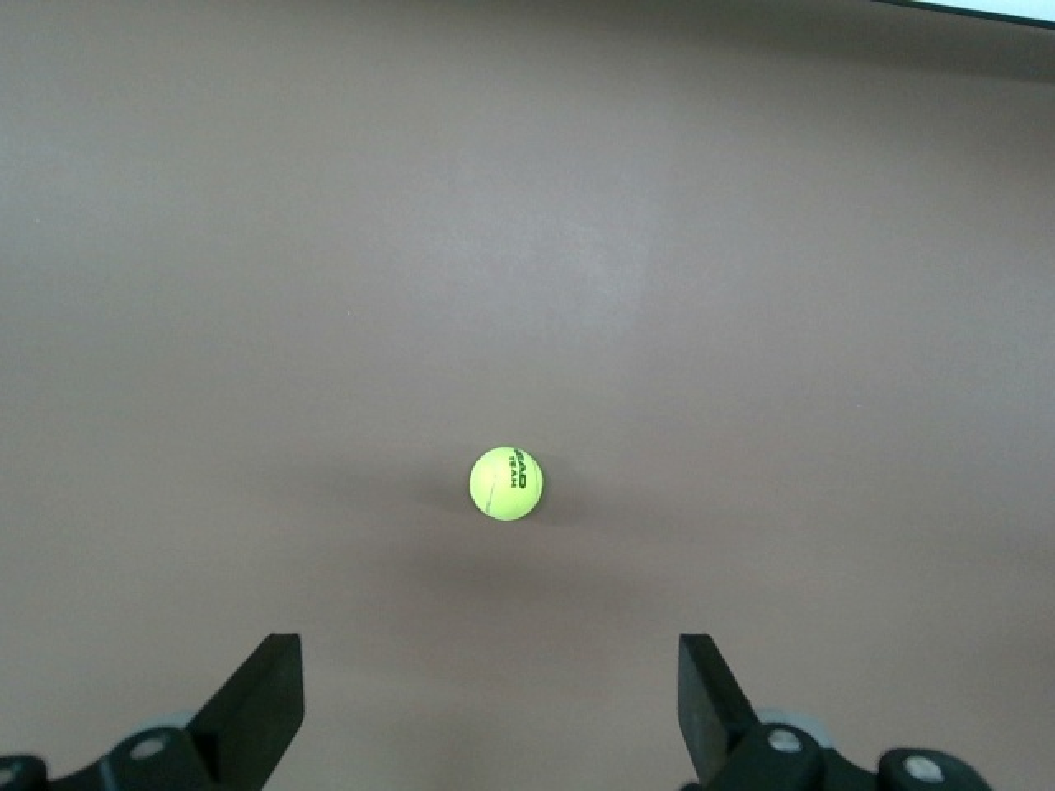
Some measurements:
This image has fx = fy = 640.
Operator: In this image, is the yellow-green tennis ball at [506, 477] narrower than 4 inches? Write 1 for yes and 0 for no.
Robot: 1
